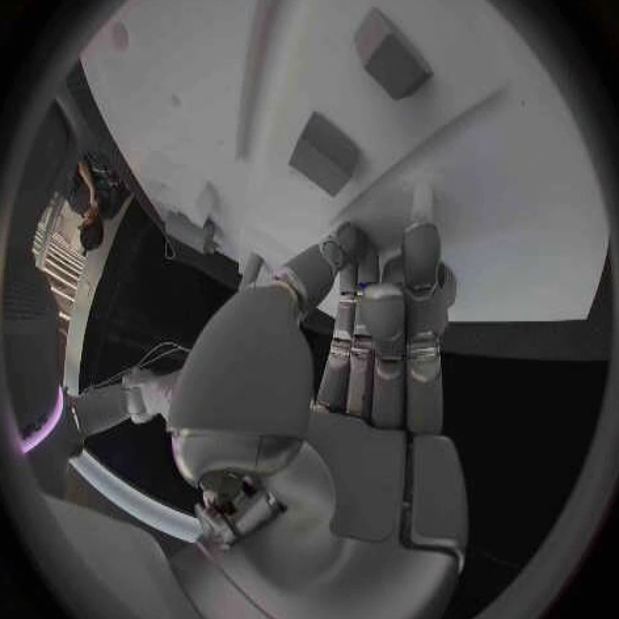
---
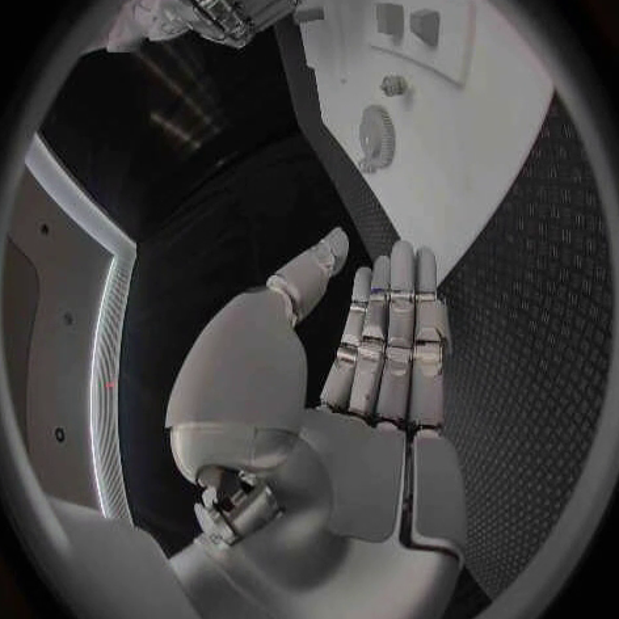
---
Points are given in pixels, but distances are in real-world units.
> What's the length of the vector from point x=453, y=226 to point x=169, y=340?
1458 mm
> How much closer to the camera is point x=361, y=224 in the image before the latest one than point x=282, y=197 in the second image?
1044 mm
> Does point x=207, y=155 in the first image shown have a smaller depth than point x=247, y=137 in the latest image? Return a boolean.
true
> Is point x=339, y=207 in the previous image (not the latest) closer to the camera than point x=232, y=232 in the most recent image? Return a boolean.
true
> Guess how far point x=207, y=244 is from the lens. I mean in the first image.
201 mm
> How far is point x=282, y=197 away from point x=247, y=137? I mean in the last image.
609 mm
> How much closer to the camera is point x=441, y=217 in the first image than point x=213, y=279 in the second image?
1004 mm
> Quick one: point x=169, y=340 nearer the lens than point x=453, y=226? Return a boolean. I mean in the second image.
false
